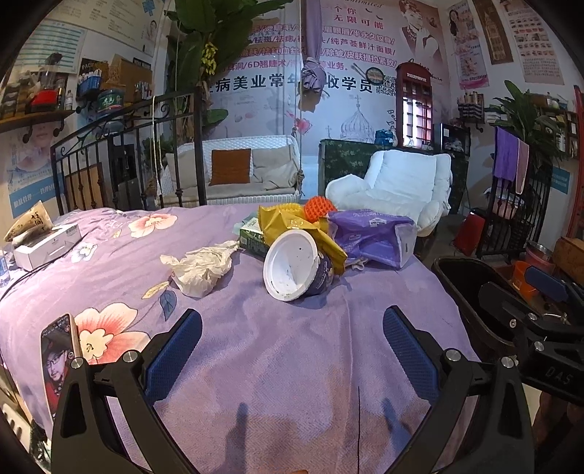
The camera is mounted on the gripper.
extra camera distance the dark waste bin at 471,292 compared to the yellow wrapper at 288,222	0.129m.
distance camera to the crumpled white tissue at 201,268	0.275m.
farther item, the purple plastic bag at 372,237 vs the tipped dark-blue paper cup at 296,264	The purple plastic bag.
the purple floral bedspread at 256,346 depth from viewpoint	0.202m.
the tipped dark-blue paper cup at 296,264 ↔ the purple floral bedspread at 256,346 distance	0.112m.
